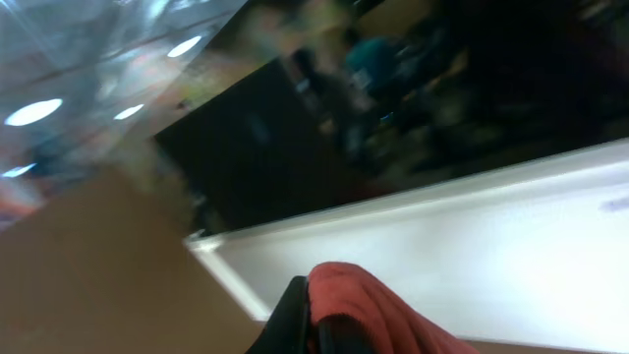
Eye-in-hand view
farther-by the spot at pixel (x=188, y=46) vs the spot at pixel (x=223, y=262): 167 centimeters
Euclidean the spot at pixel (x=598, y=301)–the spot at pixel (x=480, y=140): 136 centimeters
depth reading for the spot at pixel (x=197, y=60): 272 centimeters
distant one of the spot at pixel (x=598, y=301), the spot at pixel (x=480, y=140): the spot at pixel (x=480, y=140)
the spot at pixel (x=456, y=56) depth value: 166 centimeters
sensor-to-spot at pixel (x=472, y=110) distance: 169 centimeters
